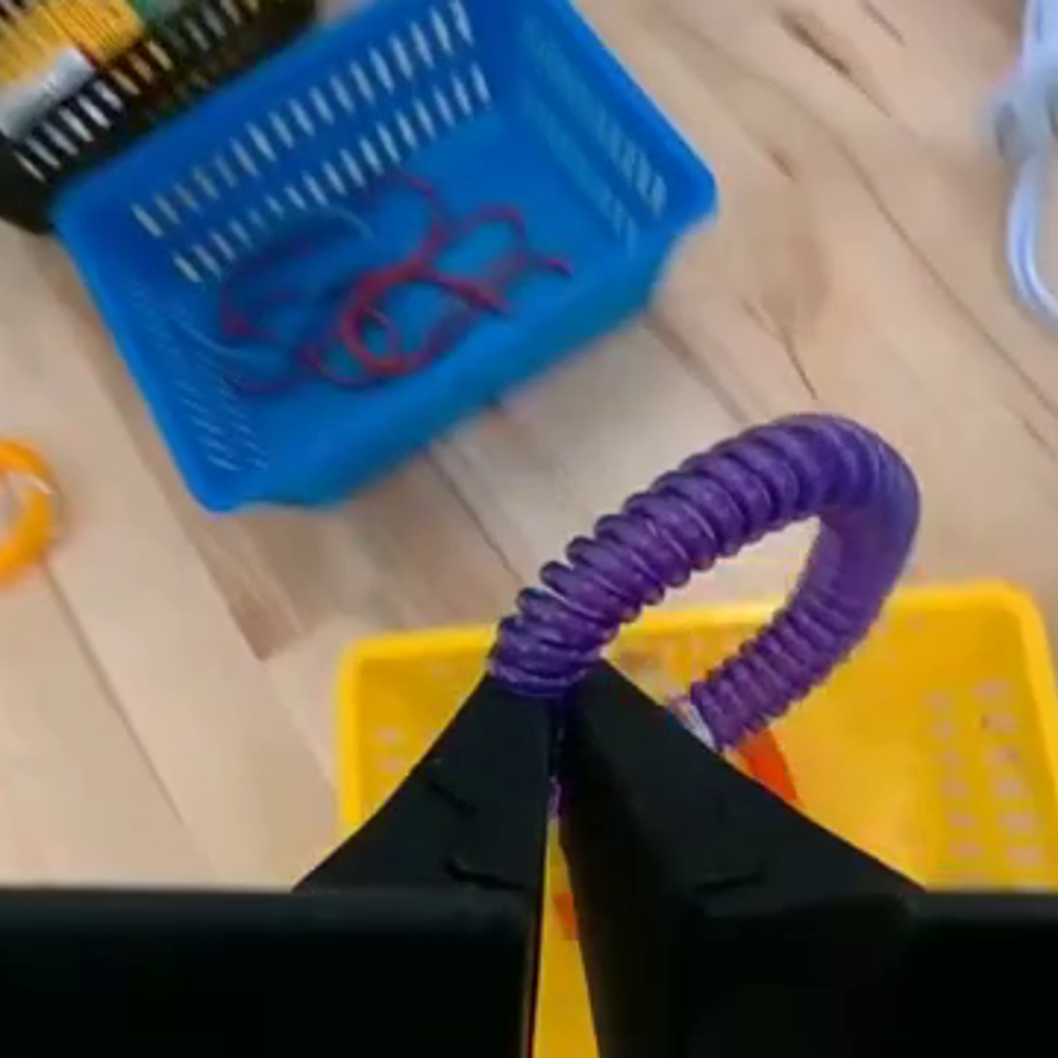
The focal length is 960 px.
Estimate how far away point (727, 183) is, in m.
0.298
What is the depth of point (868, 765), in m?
0.246
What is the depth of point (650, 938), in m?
0.067
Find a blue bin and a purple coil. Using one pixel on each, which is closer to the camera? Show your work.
Blue bin: pixel (471, 92), depth ≈ 30.6 cm
Purple coil: pixel (803, 468), depth ≈ 9.8 cm
Comparison: 9.8 < 30.6
Closer to the camera: purple coil
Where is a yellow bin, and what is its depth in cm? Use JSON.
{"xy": [930, 739], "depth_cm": 24.0}
